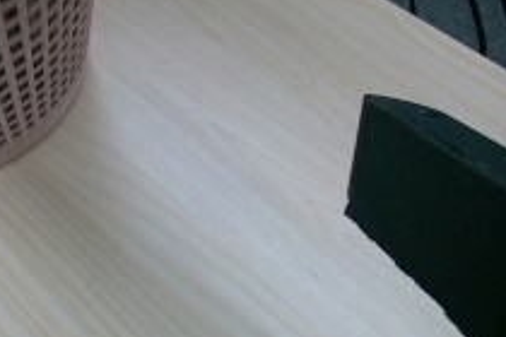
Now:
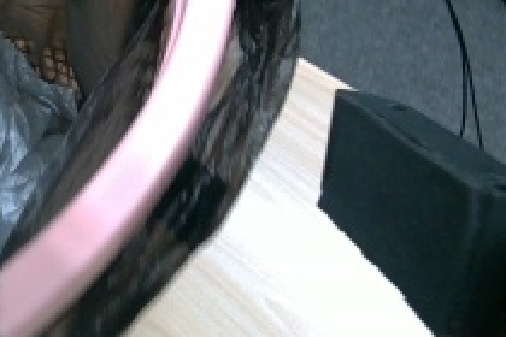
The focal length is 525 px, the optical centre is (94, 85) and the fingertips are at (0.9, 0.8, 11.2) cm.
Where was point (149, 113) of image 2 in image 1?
out of view
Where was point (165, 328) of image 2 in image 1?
[101, 139]
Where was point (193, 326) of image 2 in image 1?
[138, 141]
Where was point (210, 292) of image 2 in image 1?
[153, 114]
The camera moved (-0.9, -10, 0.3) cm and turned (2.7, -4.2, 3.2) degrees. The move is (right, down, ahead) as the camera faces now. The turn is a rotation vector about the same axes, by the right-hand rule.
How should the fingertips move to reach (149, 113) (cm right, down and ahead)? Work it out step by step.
Match in image 1: out of view, so can't triangulate
Depth by eye ~ 12.1 cm
Right of the camera = (x - centre x) * depth / focal length = (149 - 94) * 12.1 / 525 = 1.3 cm
Down from the camera = (y - centre y) * depth / focal length = (113 - 85) * 12.1 / 525 = 0.6 cm
Offset = (right, down, depth) - fingertips = (1.3, 0.6, 12.1) - (0.9, 0.8, 11.2) = (0.4, -0.2, 0.9) cm
Between the fingers? maybe
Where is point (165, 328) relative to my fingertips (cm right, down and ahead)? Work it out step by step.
Match in image 1: (101, 139)
Lens distortion: small
Corrected for the turn = (101, 139) rotated by (-2.7, 4.2, -3.2) degrees = (143, 163)
Shift in y = 163 - 328 = -165 px
Pixels from centre = 163 - 85 = 78 px
Depth = (focal length * move down - pixels from centre * move ahead) / shift = (525 * (-10) - 78 * 0.3) / (-165) = (-5250 - 23.4) / (-165) = -5273.4 / (-165) = 32.0 cm
Right of the camera = (x - centre x) * depth / focal length = (165 - 94) * 32.0 / 525 = 4.3 cm
Down from the camera = (y - centre y) * depth / focal length = (328 - 85) * 32.0 / 525 = 14.8 cm
Offset = (right, down, depth) - fingertips = (4.3, 14.8, 32.0) - (0.9, 0.8, 11.2) = (3.4, 14.0, 20.8) cm
Between the fingers? no
